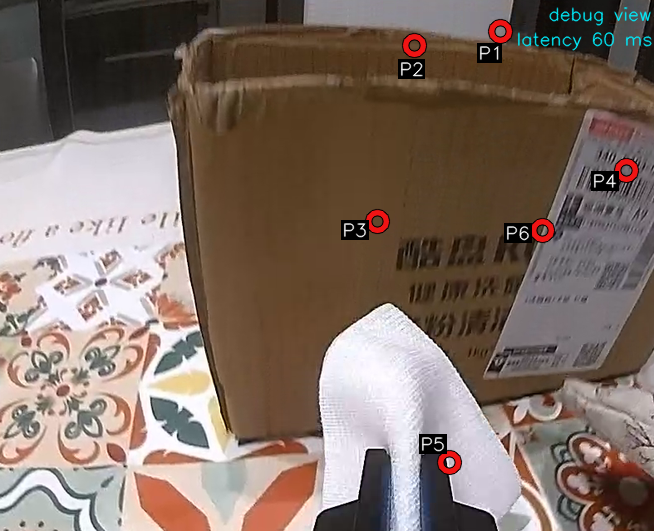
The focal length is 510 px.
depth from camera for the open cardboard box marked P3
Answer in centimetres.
16.3 centimeters.

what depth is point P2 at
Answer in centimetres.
27.0 centimeters.

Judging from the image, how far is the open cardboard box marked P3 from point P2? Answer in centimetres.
15.7 centimeters.

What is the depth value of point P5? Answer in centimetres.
13.2 centimeters.

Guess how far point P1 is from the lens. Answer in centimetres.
132.2 centimeters.

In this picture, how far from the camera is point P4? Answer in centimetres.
16.7 centimeters.

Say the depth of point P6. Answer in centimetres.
17.7 centimeters.

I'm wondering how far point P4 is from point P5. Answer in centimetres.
12.7 centimeters.

